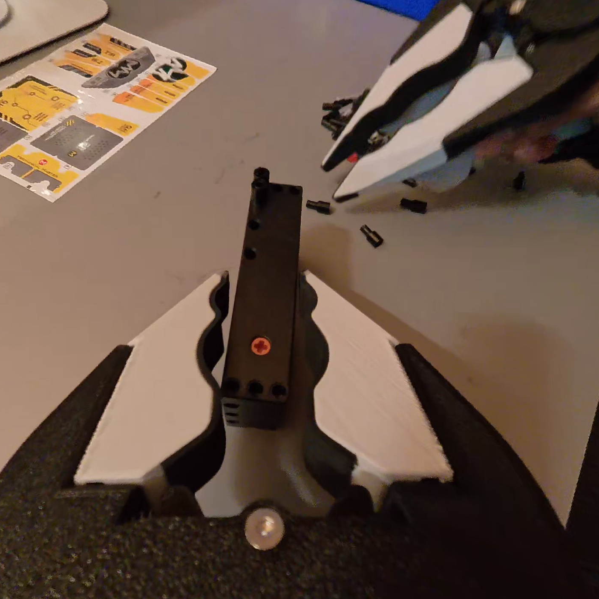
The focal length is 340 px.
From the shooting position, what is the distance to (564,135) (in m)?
0.215

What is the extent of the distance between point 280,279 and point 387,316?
0.295 ft

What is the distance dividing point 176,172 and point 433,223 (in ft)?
0.602

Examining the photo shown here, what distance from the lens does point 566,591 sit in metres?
0.051

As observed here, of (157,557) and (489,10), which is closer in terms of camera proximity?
(157,557)

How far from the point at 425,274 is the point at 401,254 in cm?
2.0

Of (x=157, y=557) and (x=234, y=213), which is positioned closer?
(x=157, y=557)

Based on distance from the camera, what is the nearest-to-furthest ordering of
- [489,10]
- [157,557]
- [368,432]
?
[157,557]
[368,432]
[489,10]

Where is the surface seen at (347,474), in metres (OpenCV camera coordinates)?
(0.009, 0.035, 0.068)

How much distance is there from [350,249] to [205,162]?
0.405ft

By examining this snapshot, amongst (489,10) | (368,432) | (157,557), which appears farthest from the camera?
(489,10)

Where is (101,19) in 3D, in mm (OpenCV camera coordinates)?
(-193, -272, 326)

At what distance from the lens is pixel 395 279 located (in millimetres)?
220

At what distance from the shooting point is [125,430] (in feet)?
0.220

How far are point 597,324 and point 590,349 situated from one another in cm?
2.0

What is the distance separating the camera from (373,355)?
0.304 ft

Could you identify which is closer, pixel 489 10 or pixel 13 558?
pixel 13 558

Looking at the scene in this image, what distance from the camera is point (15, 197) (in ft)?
0.684

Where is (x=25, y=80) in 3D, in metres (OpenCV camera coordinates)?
(-0.224, -0.179, 0.266)

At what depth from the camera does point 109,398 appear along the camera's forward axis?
0.074 meters

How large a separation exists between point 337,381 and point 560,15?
18.5 cm

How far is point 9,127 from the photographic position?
0.781 ft

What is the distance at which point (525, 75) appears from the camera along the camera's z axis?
0.163 metres
